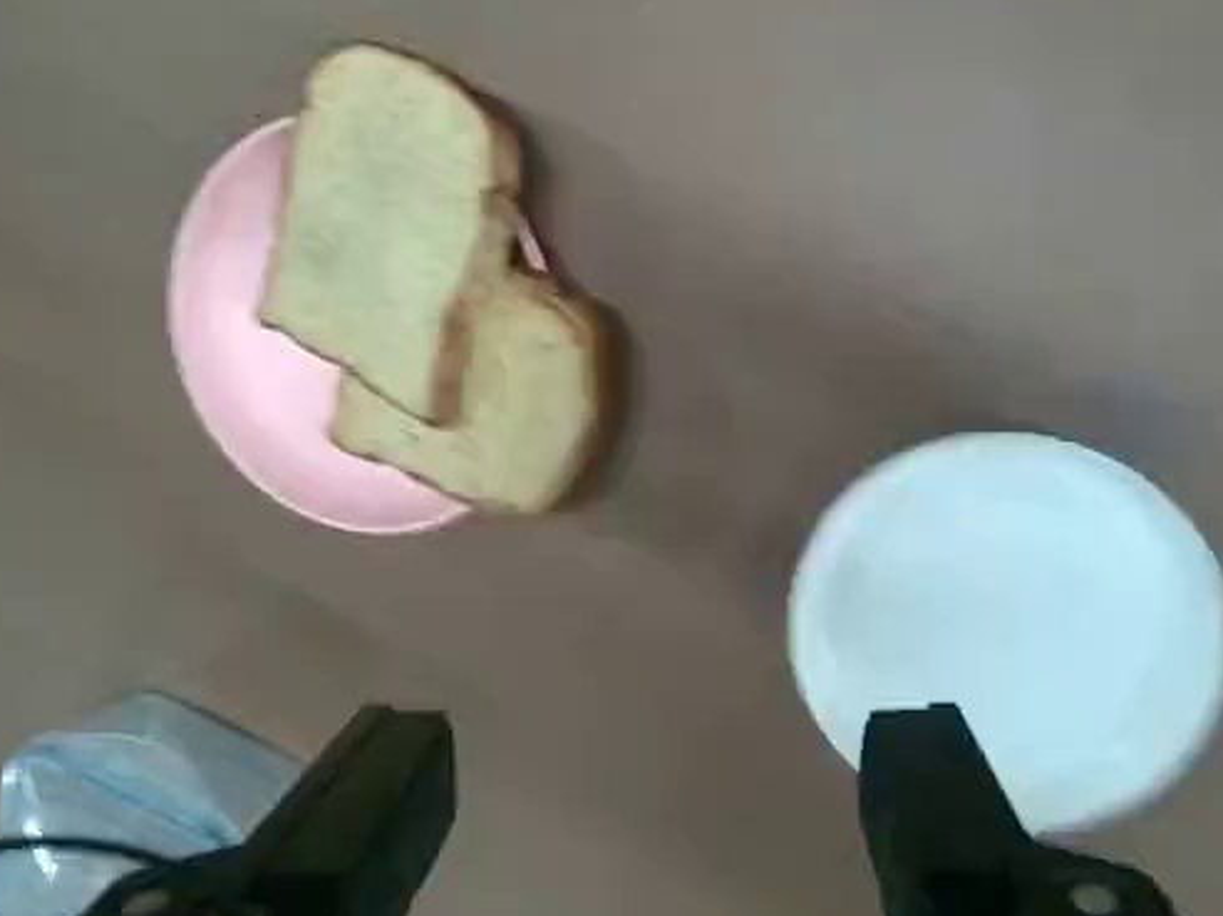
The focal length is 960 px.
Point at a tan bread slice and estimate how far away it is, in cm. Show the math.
Pixel: (395, 239)
Endpoints: (359, 376), (433, 67)
Span in pixels = √((433 - 359)² + (376 - 67)²) = 318 px
Physical span ≈ 13.8 cm
Depth = focal length × physical span / span in pixels = 960 × 13.8 / 318 = 41.7 cm
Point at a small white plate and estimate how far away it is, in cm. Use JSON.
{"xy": [1005, 574], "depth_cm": 42.8}
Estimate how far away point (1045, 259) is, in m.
0.404
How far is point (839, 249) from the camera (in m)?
0.422
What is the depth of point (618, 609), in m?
0.477
